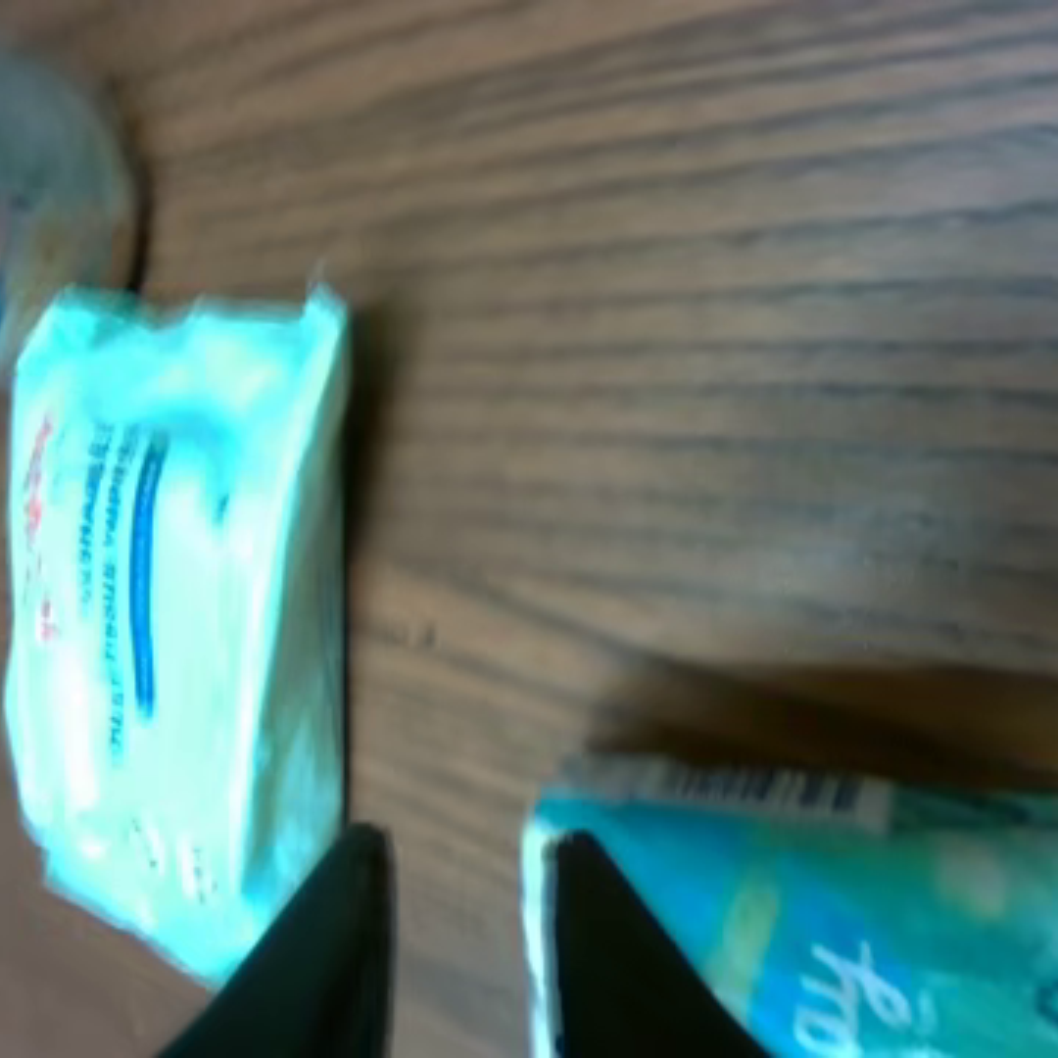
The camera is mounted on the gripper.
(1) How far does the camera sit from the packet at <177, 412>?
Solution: 156 millimetres
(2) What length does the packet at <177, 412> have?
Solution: 121 millimetres
